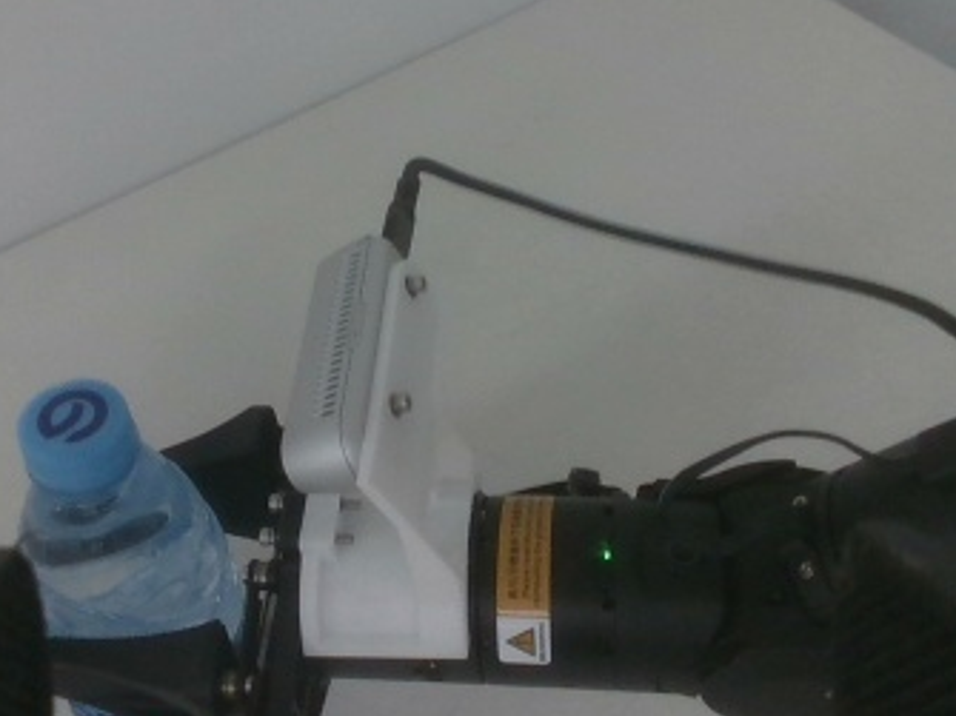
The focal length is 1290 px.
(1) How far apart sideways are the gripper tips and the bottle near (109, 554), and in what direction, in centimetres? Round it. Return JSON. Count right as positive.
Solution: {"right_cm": -8}
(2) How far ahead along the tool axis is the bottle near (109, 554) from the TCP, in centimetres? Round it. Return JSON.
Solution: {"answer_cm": 20}
